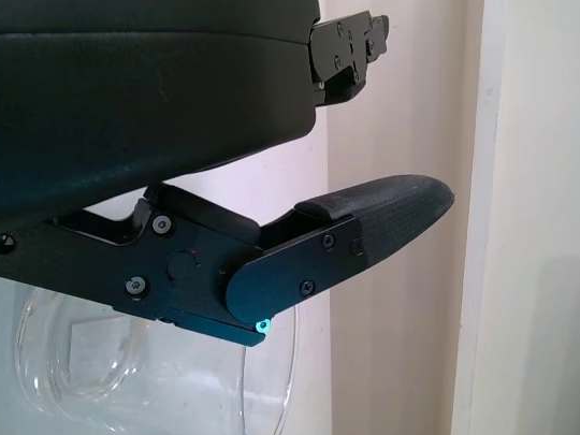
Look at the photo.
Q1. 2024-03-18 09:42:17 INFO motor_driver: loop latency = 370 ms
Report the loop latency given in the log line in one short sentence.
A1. The loop latency is 370 ms.

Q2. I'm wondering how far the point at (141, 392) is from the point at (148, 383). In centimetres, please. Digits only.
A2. 0.5

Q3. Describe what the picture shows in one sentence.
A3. Black robotic gripper fingers with visible screws are seen up close, with a clear transparent object on a white surface behind them and a pale beige strip to the right.

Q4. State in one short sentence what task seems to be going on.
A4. The gripper is near a clear transparent object, but the exact task can't be told from this picture.

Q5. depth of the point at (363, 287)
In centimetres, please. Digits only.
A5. 56.7

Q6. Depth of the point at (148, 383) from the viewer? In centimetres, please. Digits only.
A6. 17.6

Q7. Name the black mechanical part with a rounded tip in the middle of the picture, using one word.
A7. Finger

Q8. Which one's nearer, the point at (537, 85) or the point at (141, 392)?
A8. point at (141, 392)

